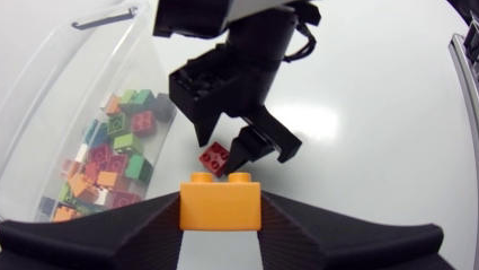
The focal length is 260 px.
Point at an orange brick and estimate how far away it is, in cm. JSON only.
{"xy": [220, 196], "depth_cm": 9.5}
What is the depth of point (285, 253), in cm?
6.4
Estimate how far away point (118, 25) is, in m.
0.304
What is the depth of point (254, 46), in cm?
20.6
